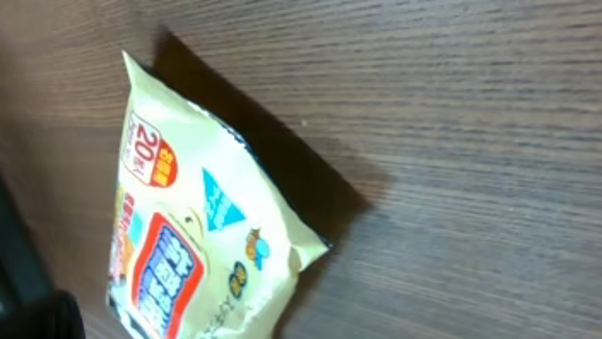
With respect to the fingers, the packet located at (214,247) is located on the left.
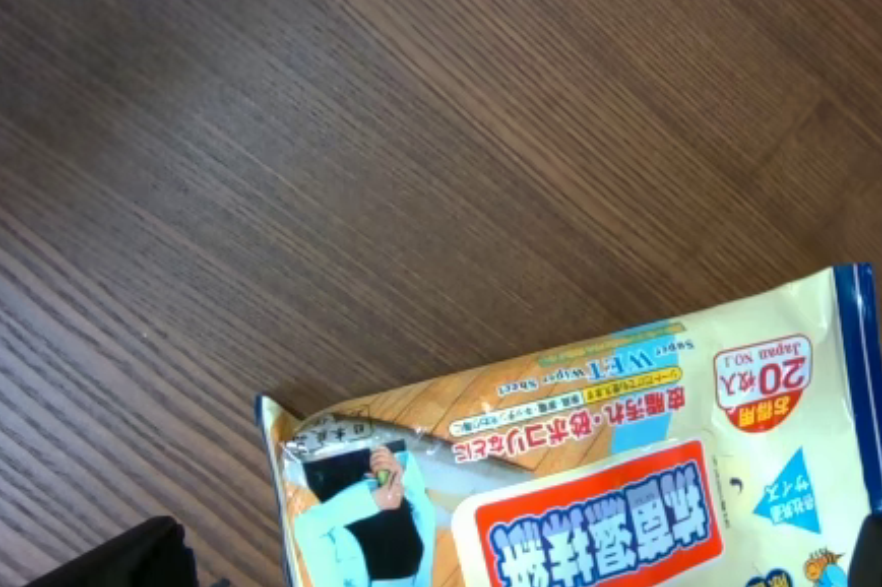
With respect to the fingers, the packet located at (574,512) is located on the right.
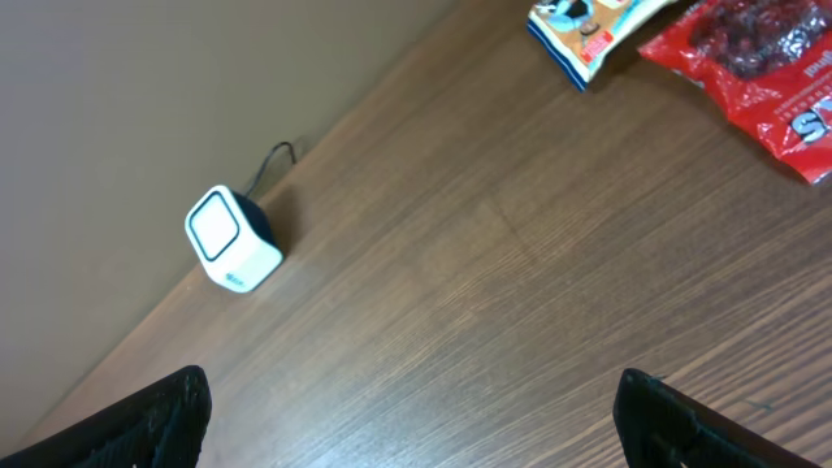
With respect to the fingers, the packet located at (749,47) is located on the right.
